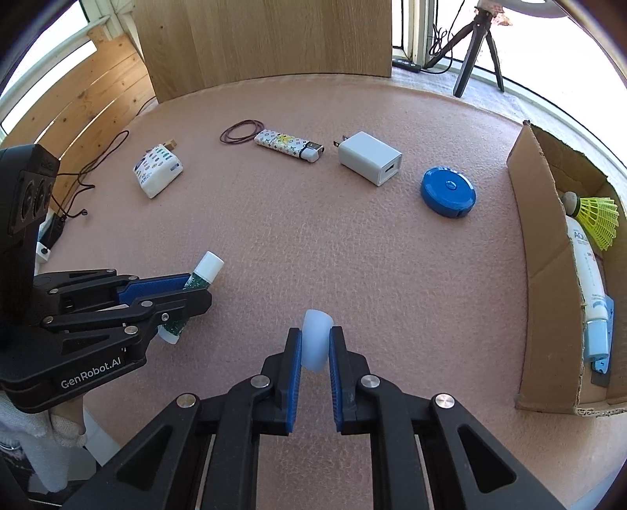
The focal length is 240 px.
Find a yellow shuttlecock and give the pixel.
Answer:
[597,220]

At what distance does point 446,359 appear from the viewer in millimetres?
133

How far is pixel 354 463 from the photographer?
114 mm

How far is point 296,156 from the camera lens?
0.703ft

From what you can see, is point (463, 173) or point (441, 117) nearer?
point (463, 173)

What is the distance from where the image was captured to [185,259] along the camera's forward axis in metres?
0.189

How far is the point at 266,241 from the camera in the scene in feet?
0.606

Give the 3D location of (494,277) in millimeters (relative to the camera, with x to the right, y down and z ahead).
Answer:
(138, 4, 148)

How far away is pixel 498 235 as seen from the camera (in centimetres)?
16.1

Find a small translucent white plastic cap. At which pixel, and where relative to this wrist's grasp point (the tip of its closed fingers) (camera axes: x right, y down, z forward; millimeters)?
(316,345), offset (0, -1, -15)

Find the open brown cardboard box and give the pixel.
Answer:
[544,251]

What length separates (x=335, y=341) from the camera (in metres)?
0.101

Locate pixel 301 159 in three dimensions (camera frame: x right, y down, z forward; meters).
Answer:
(-0.012, -0.109, 0.217)

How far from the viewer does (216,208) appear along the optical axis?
0.207 metres

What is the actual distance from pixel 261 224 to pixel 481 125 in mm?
311

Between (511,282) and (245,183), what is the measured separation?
9.85 inches

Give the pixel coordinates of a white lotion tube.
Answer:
(587, 271)

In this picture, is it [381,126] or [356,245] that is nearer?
[356,245]

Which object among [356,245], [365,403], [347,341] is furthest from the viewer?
[356,245]

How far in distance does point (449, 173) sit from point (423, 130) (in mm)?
87

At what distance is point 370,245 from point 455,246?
2.67 inches
